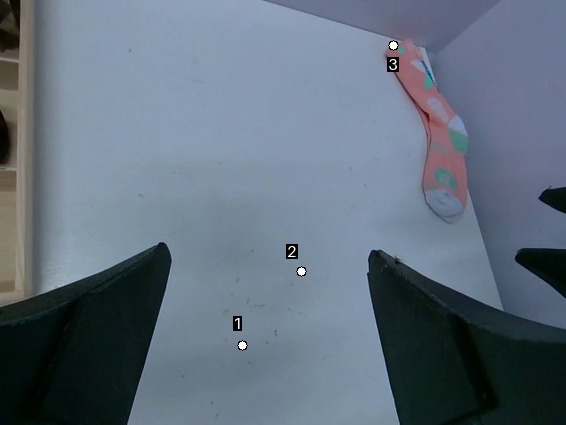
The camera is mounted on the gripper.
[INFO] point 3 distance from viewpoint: 664 mm.
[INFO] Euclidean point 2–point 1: 121 mm.
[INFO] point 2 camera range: 459 mm.
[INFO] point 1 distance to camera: 397 mm.
